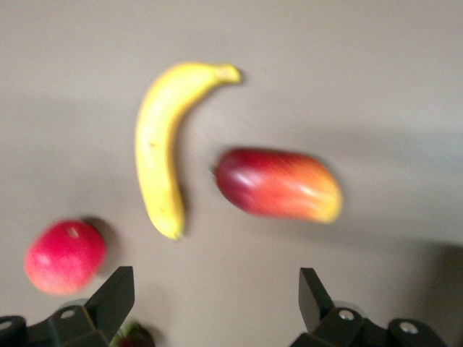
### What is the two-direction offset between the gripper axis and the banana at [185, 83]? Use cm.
left: 3.6 centimetres, up: 14.2 centimetres

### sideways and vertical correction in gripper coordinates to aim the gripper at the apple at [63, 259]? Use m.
left: 0.167 metres, down: 0.035 metres

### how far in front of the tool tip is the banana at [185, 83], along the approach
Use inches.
4.6 inches

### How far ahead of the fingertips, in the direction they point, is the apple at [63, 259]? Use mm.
121 millimetres

